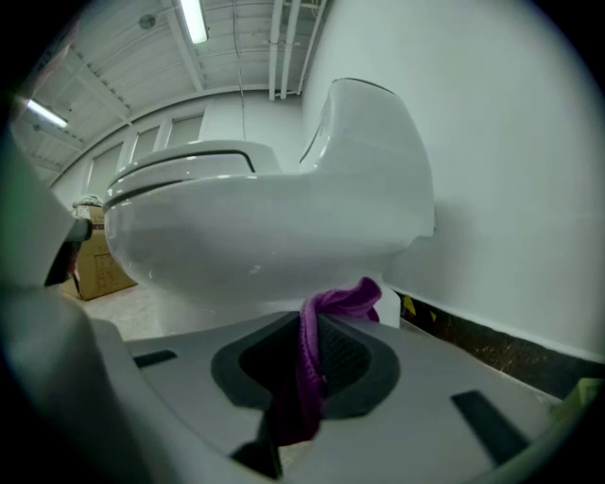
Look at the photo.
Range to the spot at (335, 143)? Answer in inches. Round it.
Roughly 6 in.
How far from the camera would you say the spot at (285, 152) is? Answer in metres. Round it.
Roughly 1.76 m.
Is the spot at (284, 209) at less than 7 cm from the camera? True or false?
False.
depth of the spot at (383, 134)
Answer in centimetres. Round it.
Roughly 16 cm.
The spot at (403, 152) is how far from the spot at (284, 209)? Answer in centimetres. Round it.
Roughly 19 cm.
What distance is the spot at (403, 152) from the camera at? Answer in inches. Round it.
Roughly 7 in.
